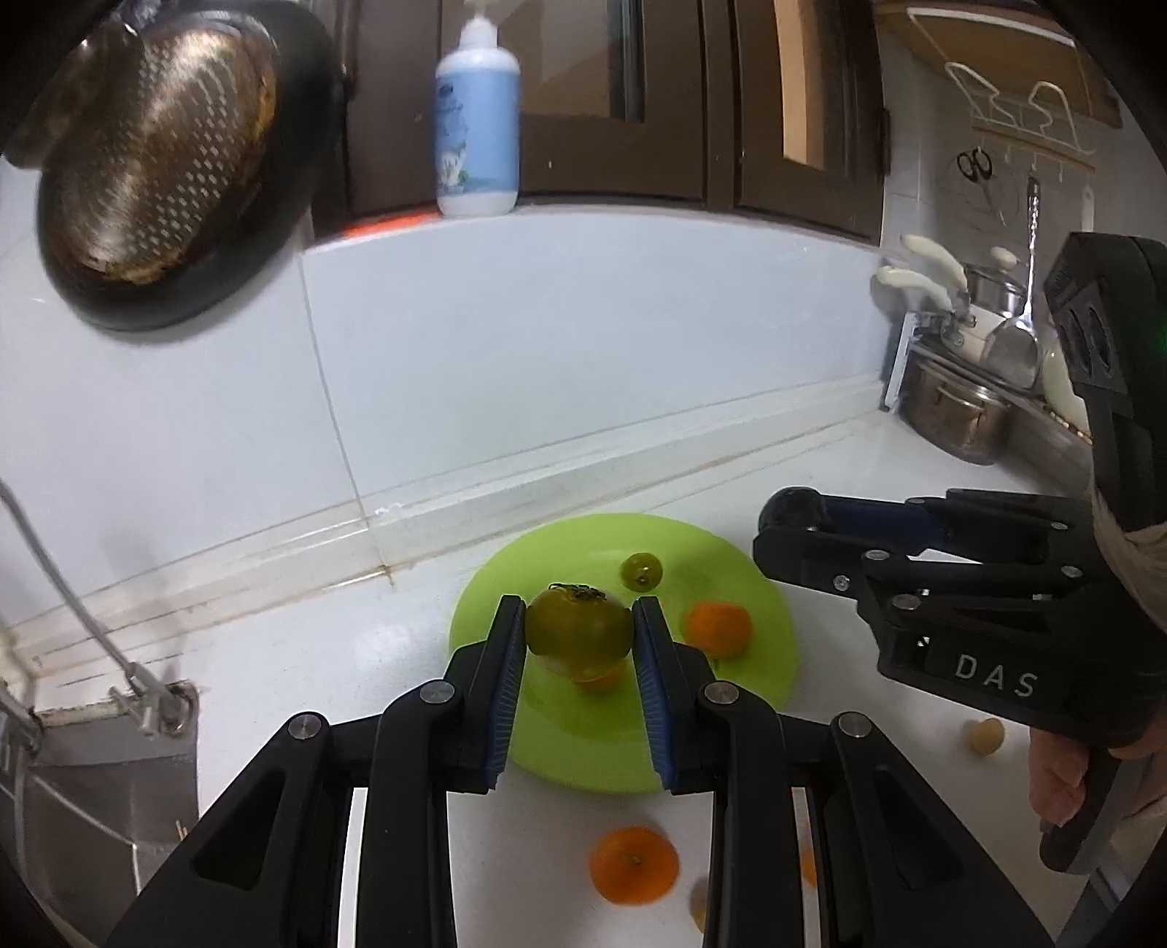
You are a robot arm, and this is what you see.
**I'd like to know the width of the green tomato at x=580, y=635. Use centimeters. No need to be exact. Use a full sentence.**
The breadth of the green tomato at x=580, y=635 is about 3 cm.

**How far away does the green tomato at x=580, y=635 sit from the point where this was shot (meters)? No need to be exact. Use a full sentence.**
The distance from the camera to the green tomato at x=580, y=635 is 0.11 m.

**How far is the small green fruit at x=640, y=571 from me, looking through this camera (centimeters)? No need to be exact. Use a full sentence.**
In this image, the depth of the small green fruit at x=640, y=571 is roughly 30 cm.

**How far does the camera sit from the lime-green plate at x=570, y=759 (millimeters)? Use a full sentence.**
From where the picture was taken, the lime-green plate at x=570, y=759 is about 202 mm away.

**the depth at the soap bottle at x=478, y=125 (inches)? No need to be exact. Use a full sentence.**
Relative to the camera, the soap bottle at x=478, y=125 sits at a depth of 8 in.

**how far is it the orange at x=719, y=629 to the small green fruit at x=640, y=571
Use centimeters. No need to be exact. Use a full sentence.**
A string stretched from the orange at x=719, y=629 to the small green fruit at x=640, y=571 would measure 7 cm.

